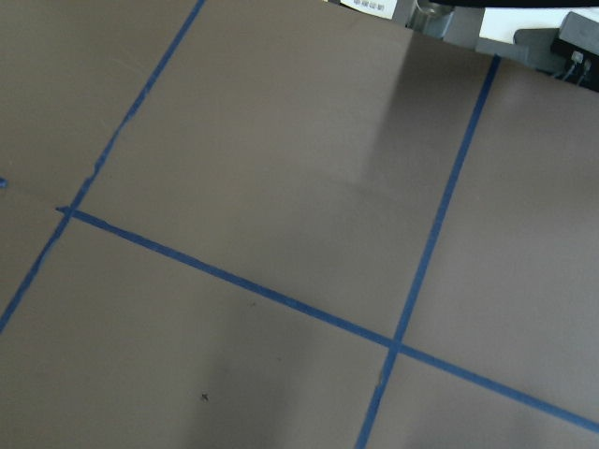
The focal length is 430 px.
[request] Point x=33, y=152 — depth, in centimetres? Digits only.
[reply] 52.6
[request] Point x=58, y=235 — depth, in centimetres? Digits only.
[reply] 49.7
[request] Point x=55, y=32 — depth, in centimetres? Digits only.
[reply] 57.8
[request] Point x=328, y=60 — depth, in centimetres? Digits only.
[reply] 57.0
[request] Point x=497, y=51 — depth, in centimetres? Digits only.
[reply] 57.7
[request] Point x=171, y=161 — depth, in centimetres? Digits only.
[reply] 52.6
